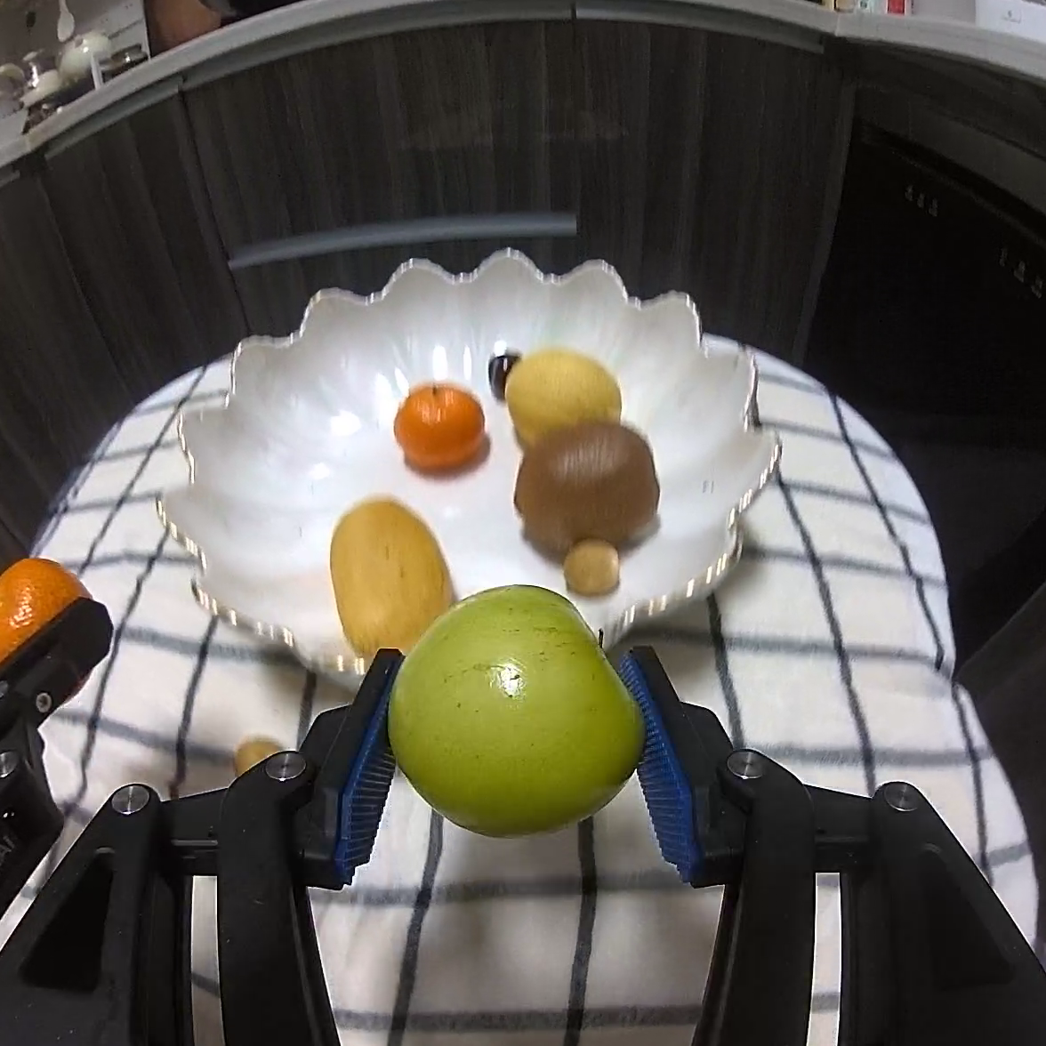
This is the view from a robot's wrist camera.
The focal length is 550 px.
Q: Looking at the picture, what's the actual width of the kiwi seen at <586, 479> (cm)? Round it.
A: 6 cm
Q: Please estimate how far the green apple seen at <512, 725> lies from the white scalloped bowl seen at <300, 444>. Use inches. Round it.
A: 10 in
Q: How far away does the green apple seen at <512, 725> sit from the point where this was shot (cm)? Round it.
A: 8 cm
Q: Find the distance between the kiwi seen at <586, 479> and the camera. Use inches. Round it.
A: 9 in
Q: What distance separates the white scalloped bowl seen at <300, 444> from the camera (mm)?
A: 301 mm
